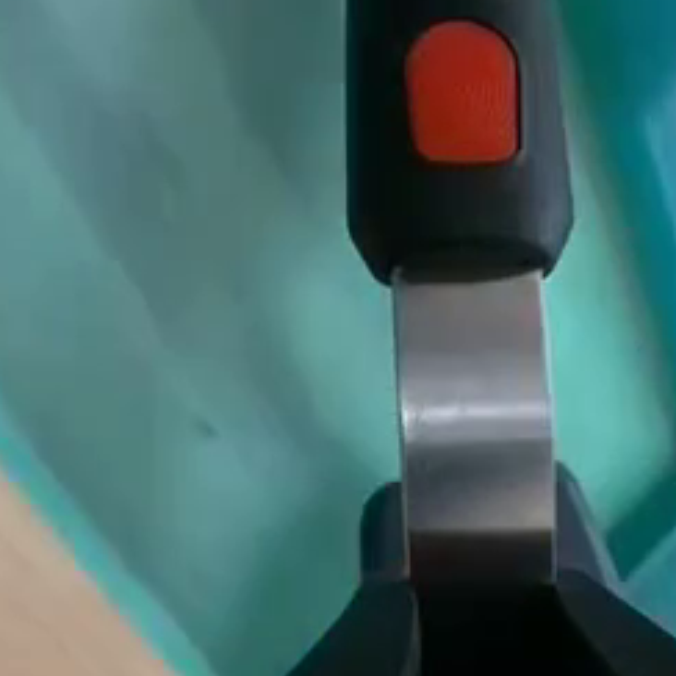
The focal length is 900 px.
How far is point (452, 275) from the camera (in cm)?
10.1
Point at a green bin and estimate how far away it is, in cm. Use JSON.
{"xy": [195, 283], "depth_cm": 20.4}
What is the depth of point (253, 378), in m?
0.218
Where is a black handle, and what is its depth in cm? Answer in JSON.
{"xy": [461, 117], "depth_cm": 10.0}
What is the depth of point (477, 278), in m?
0.101
